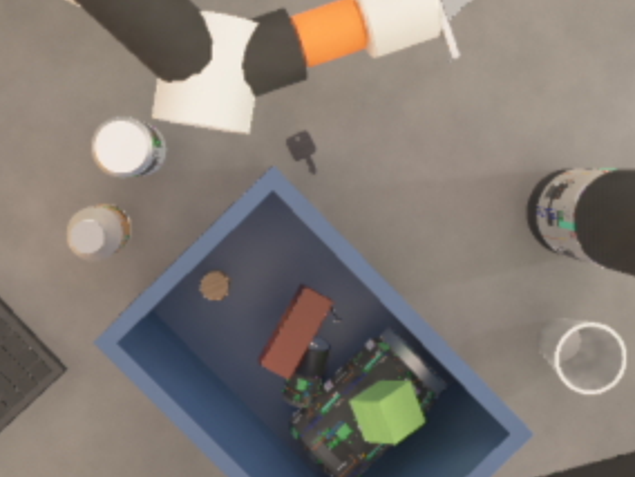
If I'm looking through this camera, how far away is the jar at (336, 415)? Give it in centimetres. 95.0 centimetres.
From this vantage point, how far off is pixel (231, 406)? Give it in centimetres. 96.3 centimetres.
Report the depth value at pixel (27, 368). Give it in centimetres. 100.1 centimetres.
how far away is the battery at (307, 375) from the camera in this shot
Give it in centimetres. 94.2 centimetres.
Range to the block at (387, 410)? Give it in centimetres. 89.4 centimetres.
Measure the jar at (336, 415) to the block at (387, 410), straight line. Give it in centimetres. 7.3 centimetres.
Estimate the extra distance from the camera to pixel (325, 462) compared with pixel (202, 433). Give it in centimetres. 14.0 centimetres.
